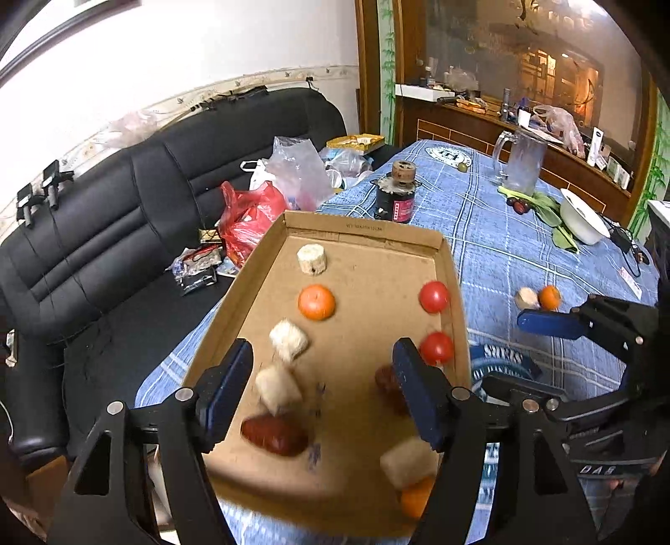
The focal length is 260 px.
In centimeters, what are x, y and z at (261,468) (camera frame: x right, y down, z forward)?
(-4.4, 14.0, 14.6)

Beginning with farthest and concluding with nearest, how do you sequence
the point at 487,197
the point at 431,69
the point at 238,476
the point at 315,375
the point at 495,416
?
the point at 431,69, the point at 487,197, the point at 315,375, the point at 238,476, the point at 495,416

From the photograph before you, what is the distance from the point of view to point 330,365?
8.17 inches

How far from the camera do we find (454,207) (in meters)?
0.39

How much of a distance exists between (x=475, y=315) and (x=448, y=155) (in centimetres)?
48.7

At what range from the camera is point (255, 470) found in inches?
5.66

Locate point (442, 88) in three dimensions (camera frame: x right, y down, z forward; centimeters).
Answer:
(59.0, -91.8, 92.3)

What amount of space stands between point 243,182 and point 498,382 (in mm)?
1041

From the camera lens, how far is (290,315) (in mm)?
243

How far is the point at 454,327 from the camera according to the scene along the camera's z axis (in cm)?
21.4

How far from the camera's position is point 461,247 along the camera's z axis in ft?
1.04

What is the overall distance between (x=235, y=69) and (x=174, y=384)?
1.33 m

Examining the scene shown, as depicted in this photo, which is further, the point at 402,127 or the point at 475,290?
the point at 402,127

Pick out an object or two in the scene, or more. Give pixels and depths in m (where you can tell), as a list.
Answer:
- glass mug [521, 161]
- white bowl [584, 216]
- black sofa [125, 218]: 0.713 m
- shallow cardboard tray [364, 233]: 0.308 m
- orange [549, 297]
- black can [396, 193]: 0.325 m

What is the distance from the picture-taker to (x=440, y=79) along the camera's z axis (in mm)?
968

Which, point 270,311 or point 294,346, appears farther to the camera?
point 270,311

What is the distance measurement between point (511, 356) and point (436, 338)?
101mm

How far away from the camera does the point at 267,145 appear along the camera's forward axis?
997mm
